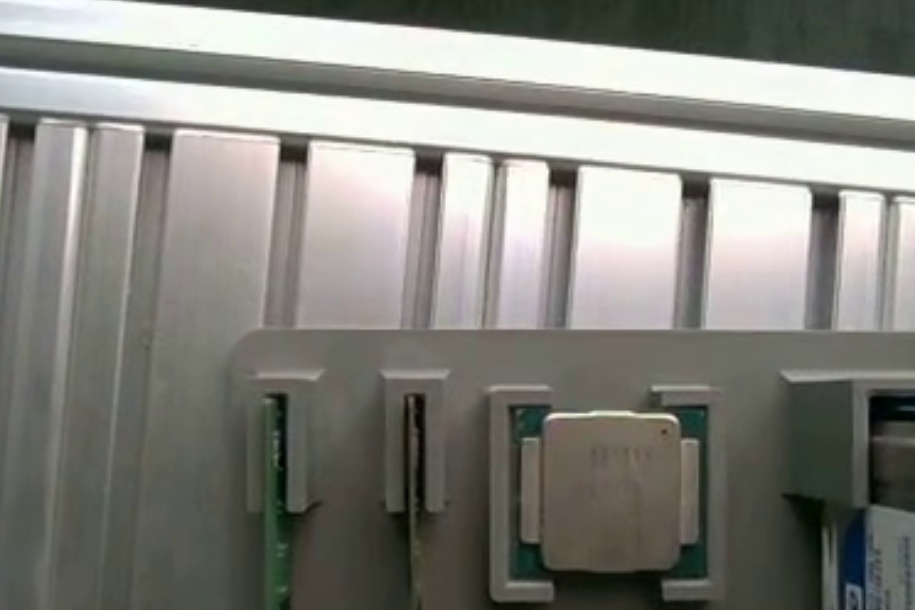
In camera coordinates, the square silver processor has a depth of 26 cm.
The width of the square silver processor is 4 cm.
